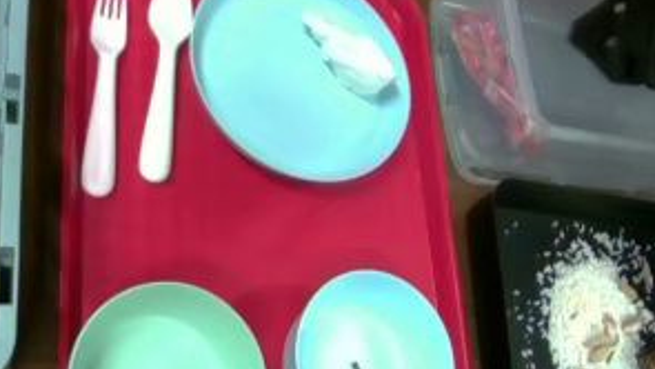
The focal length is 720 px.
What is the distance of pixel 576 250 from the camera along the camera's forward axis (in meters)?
0.647

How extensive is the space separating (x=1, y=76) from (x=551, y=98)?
0.500m

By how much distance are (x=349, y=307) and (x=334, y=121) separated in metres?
0.151

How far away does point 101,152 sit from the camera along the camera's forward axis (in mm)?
470

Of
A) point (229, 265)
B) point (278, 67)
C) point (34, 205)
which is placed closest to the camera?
point (34, 205)

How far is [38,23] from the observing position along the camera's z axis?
48.9 cm

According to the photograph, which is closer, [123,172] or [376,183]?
[123,172]

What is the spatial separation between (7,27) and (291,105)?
237 millimetres

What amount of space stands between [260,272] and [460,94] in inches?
9.27

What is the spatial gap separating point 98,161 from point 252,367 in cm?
17.0

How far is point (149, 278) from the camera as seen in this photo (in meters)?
0.463

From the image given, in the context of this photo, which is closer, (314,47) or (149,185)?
(149,185)

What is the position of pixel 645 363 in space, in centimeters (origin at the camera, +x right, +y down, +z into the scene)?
(26.7, 15.3, 63.7)

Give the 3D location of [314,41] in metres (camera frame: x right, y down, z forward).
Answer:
(-0.013, -0.114, 0.592)

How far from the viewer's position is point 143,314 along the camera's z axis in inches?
17.09

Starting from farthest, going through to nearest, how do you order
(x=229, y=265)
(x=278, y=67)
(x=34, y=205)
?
(x=278, y=67) → (x=229, y=265) → (x=34, y=205)

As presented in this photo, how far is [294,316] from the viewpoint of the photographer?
19.81 inches

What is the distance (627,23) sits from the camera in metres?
0.480

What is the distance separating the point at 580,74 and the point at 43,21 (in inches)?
19.59

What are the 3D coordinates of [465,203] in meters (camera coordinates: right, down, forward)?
(0.110, 0.017, 0.611)

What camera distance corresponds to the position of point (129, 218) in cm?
47.2

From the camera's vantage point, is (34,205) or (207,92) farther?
(207,92)

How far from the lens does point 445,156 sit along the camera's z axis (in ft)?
2.020
